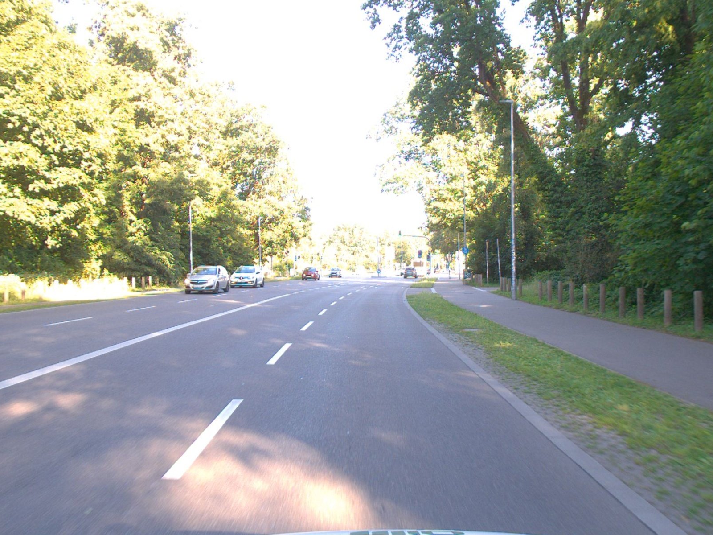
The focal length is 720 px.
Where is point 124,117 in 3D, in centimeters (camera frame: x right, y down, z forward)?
(-1346, -828, 4186)

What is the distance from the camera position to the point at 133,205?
2076 inches

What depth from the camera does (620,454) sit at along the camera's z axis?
19.4 ft

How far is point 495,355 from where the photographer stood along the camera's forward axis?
12.5m

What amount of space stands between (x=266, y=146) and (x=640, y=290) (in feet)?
191

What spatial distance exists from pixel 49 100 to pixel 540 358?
72.3 ft

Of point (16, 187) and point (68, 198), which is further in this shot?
point (68, 198)

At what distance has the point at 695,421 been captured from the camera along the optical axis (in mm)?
6891

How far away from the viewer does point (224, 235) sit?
75894 mm

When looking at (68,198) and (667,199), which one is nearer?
(667,199)

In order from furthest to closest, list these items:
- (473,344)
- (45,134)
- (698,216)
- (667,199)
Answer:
(45,134)
(667,199)
(698,216)
(473,344)

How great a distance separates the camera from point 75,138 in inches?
1149

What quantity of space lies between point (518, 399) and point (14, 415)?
5.42 metres

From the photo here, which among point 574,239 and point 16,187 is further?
point 574,239

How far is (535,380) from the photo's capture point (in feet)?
32.1

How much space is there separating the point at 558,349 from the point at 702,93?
24.2 feet

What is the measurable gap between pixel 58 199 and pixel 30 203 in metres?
2.31

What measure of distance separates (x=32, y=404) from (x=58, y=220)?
2444cm

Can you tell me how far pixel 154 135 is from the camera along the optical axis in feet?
164

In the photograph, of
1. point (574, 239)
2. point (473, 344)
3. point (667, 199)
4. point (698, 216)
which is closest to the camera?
point (473, 344)

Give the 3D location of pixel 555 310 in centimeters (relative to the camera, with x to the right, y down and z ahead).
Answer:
(651, 136, 2352)

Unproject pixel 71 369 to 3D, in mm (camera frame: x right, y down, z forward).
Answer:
(-4076, 1382, 10354)

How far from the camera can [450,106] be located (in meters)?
34.6
